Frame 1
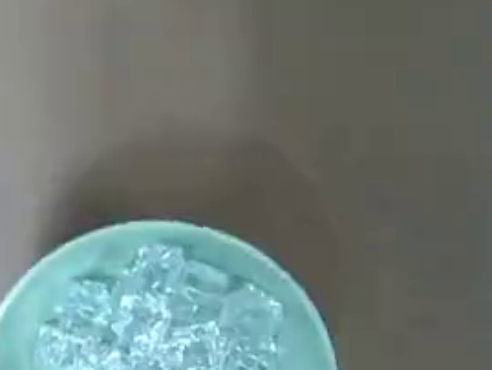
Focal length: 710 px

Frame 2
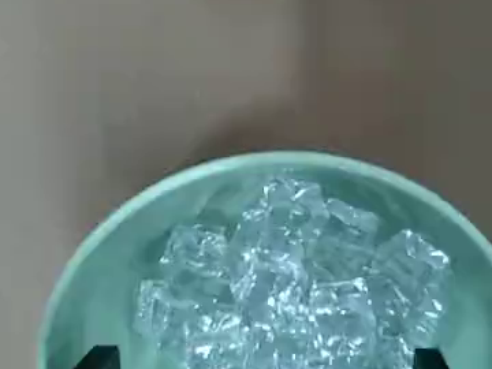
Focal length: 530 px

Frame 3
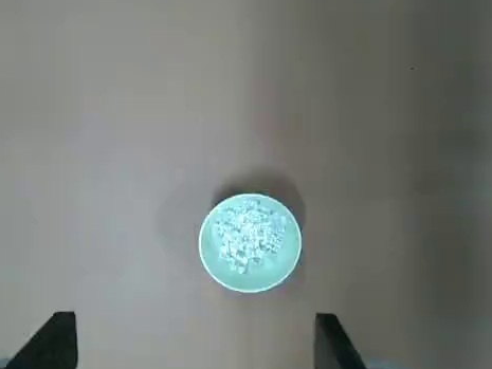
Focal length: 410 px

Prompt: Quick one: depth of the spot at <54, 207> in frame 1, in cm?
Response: 29.2 cm

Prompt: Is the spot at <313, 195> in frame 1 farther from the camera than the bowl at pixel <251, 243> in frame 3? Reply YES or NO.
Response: NO

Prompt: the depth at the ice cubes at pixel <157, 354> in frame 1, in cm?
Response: 28.4 cm

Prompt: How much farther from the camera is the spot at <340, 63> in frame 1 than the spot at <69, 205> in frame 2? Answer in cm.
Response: 11.4 cm

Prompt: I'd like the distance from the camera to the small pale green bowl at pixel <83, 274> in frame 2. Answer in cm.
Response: 14.4 cm

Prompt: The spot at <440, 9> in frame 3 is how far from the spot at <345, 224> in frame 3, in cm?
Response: 31.5 cm

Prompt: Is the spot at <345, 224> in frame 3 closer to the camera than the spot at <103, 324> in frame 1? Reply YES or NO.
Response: NO

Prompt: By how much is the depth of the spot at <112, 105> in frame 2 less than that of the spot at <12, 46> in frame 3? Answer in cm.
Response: 35.6 cm

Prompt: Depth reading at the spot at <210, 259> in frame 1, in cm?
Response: 27.5 cm

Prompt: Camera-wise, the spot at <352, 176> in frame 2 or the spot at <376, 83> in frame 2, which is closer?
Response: The spot at <352, 176> in frame 2

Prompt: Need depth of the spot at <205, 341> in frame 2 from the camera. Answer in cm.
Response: 17.5 cm

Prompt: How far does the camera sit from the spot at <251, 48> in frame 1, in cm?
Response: 29.6 cm

